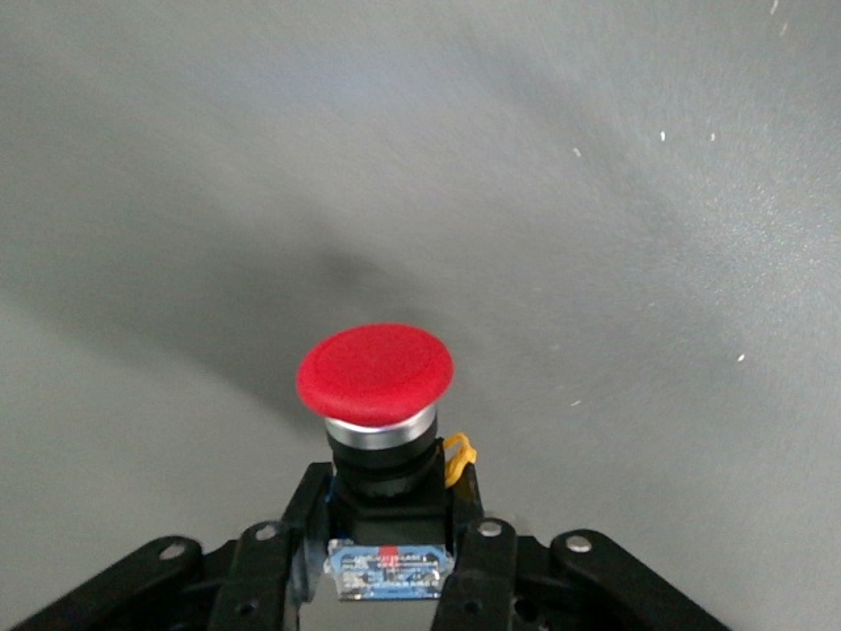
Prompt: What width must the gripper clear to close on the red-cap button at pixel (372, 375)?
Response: 3.8 centimetres

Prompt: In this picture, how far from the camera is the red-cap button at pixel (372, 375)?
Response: 12.1 centimetres

